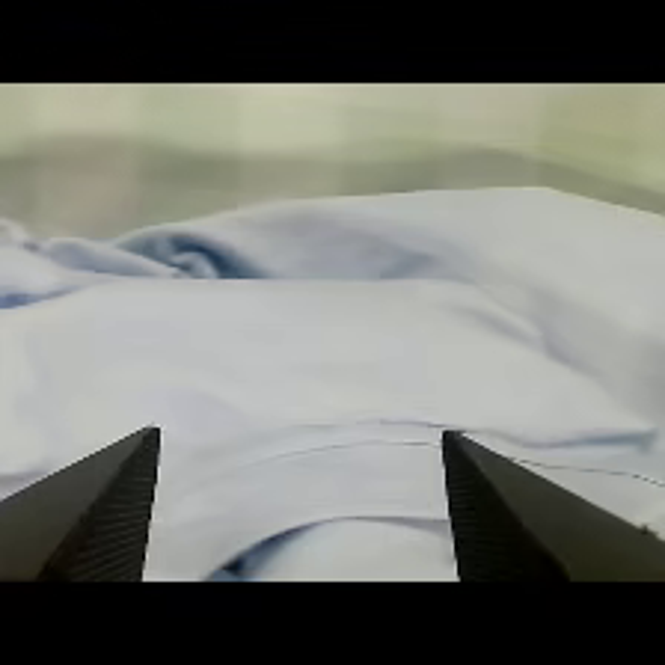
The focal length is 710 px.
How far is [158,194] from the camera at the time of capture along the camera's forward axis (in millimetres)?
281

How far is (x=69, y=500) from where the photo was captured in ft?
0.28
